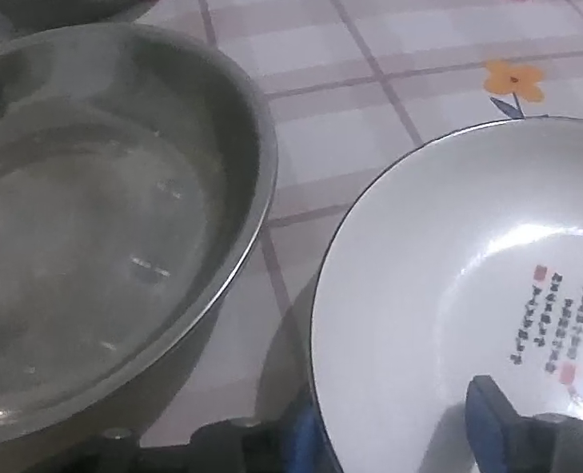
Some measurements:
- 3D dist the surface at (438, 128) to the surface at (511, 244): 7.6cm.
- the surface at (56, 257) depth (from camera): 21.5cm.
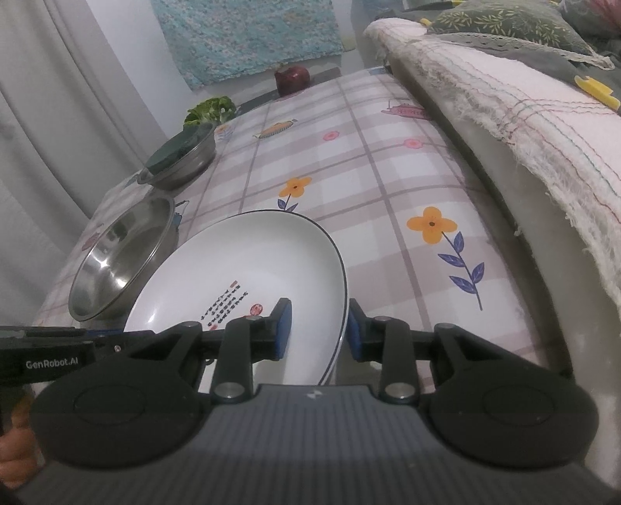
- 3D dist the surface at (353, 33) to the surface at (173, 56): 139.3cm.
- the surface at (243, 336) depth (from camera): 8.3cm.
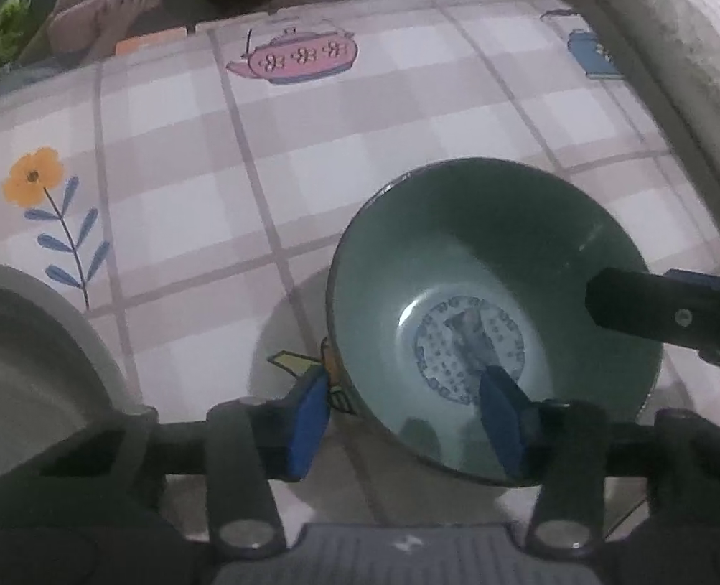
- 3D dist the surface at (438, 389) to the surface at (147, 344): 11.9cm.
- the surface at (279, 138) depth (from camera): 25.4cm.
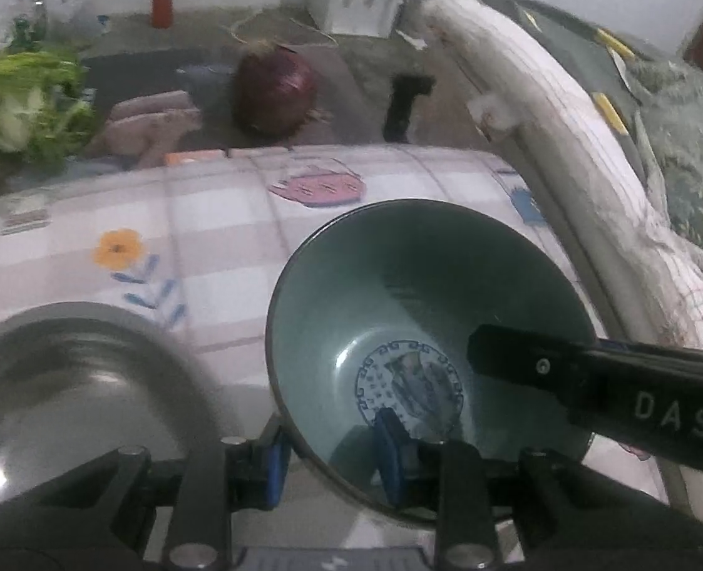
- 3D dist the surface at (643, 29) to the surface at (139, 509): 293.5cm.
- the surface at (481, 431) depth (from camera): 16.8cm.
